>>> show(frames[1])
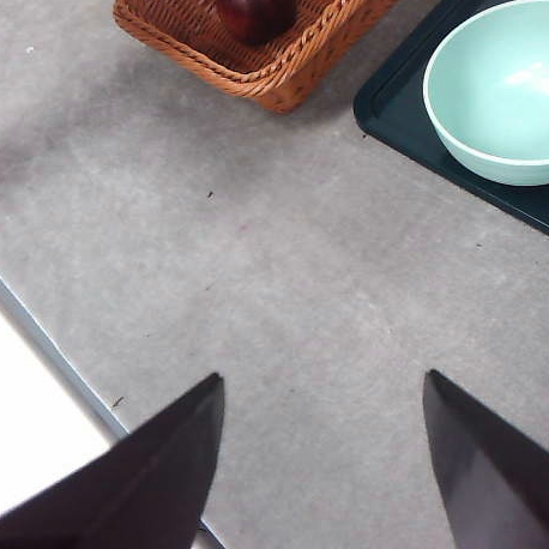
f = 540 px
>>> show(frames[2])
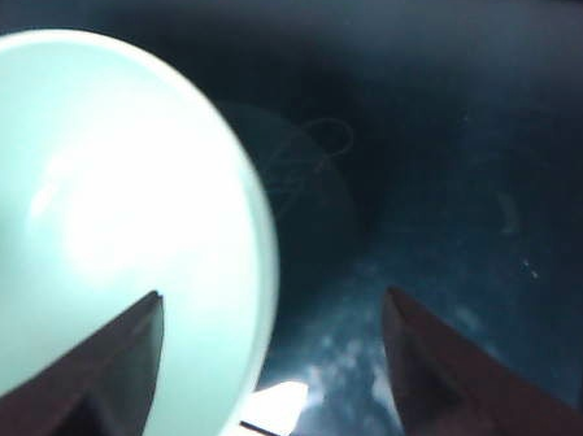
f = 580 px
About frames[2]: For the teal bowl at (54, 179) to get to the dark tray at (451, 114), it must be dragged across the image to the right.
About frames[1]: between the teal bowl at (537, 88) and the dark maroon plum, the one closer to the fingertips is the teal bowl.
